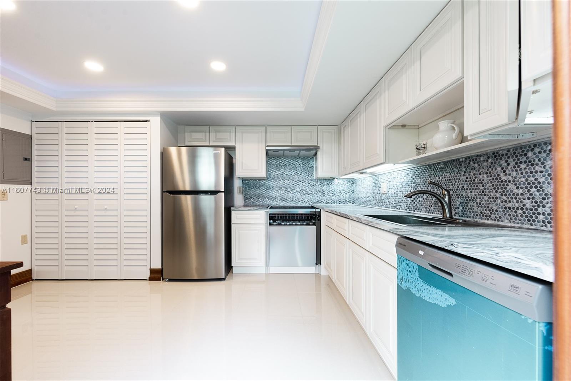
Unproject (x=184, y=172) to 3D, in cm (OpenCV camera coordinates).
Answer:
(-128, -23, 318)

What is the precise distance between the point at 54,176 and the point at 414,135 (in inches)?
168

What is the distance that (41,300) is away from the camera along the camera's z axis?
261 centimetres

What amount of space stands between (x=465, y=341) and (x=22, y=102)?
4390 millimetres

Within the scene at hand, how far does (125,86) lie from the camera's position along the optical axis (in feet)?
9.95

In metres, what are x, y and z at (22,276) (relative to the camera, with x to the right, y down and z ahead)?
(-3.24, 1.06, 3.08)

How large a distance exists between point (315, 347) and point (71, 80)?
373cm

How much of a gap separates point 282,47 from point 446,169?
1715 millimetres

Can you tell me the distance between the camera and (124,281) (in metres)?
3.19

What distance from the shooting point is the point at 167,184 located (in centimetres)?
319

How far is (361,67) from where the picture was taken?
2074 millimetres

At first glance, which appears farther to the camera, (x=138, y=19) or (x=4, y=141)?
(x=4, y=141)

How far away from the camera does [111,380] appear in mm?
1489

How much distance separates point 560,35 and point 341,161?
3416 mm

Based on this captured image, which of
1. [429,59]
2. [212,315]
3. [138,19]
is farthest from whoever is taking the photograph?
[212,315]

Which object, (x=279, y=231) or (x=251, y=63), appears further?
(x=279, y=231)

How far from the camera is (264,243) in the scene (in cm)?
344

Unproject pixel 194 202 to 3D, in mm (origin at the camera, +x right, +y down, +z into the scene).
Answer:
(-1154, 152, 3178)

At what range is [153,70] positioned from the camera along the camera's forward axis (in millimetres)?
2652

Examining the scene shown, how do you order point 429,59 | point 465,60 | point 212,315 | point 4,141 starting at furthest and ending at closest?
1. point 4,141
2. point 212,315
3. point 429,59
4. point 465,60

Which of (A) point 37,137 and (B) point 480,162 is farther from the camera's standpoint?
(A) point 37,137

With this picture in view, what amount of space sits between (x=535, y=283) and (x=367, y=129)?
83.5 inches

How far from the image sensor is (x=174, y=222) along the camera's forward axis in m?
3.17
